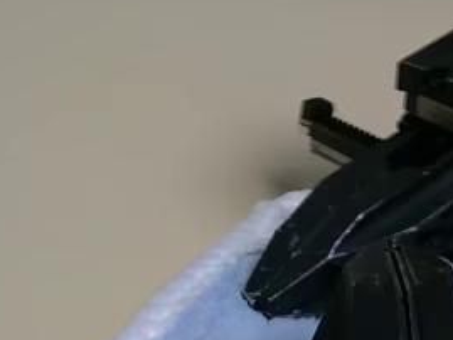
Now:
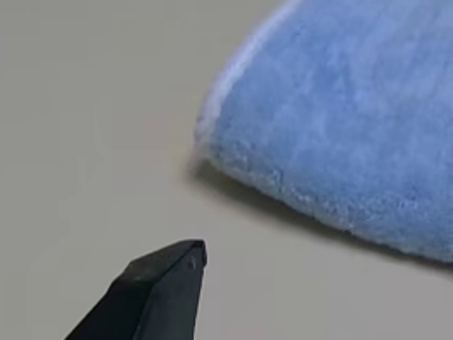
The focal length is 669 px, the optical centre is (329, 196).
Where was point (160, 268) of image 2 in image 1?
on the gripper
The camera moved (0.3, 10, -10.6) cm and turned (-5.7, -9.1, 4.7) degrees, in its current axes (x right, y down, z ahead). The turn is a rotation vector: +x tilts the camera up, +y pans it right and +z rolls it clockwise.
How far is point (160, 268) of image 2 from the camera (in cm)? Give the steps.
Same point in image 1: it moves with the camera, so can't triangulate
Depth by eye ≈ 10.2 cm
